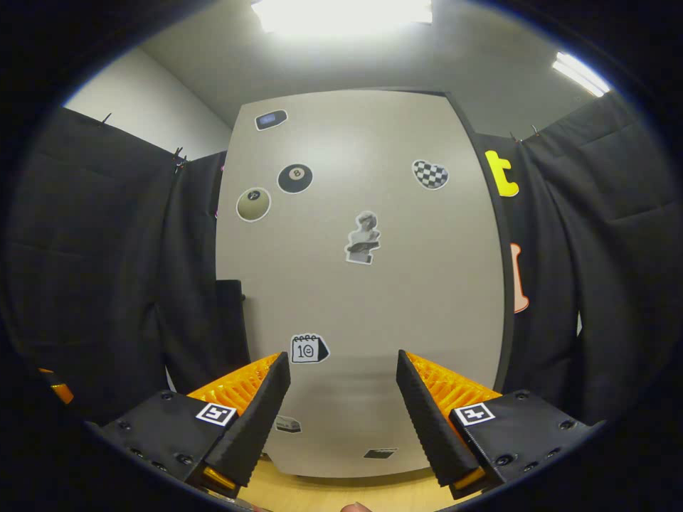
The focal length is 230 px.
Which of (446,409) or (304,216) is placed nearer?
(446,409)

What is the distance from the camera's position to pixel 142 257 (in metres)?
0.673

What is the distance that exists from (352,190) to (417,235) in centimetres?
9.2

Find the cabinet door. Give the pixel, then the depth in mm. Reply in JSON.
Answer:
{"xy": [361, 284], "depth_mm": 242}

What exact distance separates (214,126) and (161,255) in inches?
72.09

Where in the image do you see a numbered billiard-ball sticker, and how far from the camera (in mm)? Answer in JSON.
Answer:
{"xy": [294, 178], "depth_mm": 272}

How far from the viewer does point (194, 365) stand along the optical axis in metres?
0.598

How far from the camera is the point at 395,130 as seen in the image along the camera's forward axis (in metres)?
0.274

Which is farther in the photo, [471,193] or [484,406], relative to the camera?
[471,193]

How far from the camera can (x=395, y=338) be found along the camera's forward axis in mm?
228

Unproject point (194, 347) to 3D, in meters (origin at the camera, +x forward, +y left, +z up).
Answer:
(0.606, 0.488, -0.330)

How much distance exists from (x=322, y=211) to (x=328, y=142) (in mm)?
115

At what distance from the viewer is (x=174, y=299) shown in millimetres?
652

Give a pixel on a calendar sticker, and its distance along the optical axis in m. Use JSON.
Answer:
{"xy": [308, 348], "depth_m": 0.234}

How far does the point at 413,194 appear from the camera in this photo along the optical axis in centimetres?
25.5

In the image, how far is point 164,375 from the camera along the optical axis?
1.904 ft

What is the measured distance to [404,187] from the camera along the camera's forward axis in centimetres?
25.7

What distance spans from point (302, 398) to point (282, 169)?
1.050ft

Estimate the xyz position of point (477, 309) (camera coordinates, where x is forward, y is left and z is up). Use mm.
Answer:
(226, -155, -64)

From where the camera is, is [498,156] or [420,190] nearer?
[420,190]
